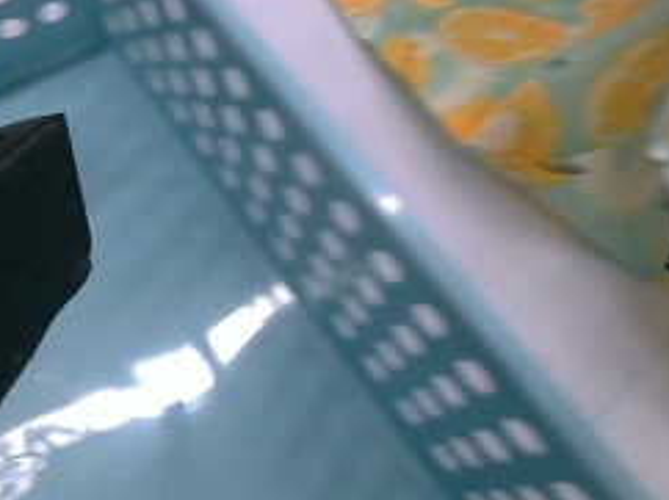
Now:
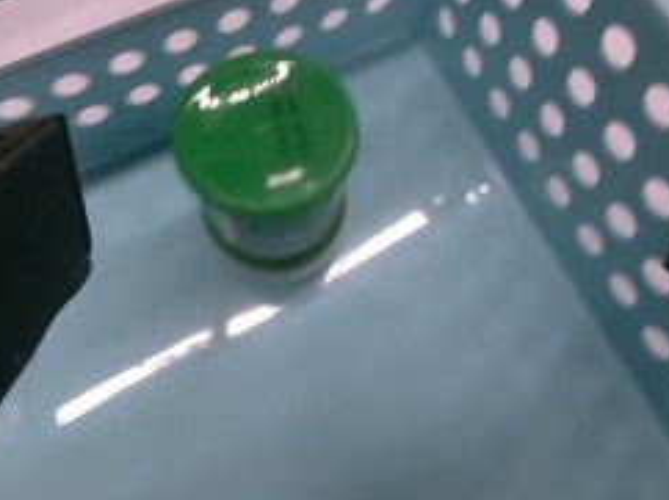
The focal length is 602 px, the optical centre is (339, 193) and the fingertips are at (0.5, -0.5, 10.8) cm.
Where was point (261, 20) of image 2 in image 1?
out of view
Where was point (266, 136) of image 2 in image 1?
out of view
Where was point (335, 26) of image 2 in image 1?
[19, 35]
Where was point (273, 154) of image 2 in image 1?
out of view
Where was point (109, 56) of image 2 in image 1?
out of view
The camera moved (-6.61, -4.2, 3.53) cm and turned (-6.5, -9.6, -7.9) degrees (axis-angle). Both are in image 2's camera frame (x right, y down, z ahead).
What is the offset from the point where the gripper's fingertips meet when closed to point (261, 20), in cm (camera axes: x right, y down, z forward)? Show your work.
Same point in image 1: out of view, so can't triangulate
Depth: about 16.2 cm
Right of the camera = (x - centre x) * depth / focal length = (261 - 339) * 16.2 / 602 = -2.1 cm
Down from the camera = (y - centre y) * depth / focal length = (20 - 193) * 16.2 / 602 = -4.7 cm
Offset = (right, down, depth) - fingertips = (-2.1, -4.7, 16.2) - (0.5, -0.5, 10.8) = (-2.6, -4.2, 5.4) cm
Would closing now pinch that exact spot? no
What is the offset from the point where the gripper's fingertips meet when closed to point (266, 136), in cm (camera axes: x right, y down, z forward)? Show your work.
Same point in image 1: out of view, so can't triangulate
Depth: about 12.6 cm
Right of the camera = (x - centre x) * depth / focal length = (266 - 339) * 12.6 / 602 = -1.5 cm
Down from the camera = (y - centre y) * depth / focal length = (136 - 193) * 12.6 / 602 = -1.2 cm
Offset = (right, down, depth) - fingertips = (-1.5, -1.2, 12.6) - (0.5, -0.5, 10.8) = (-2.0, -0.7, 1.8) cm
Would closing now pinch that exact spot? no
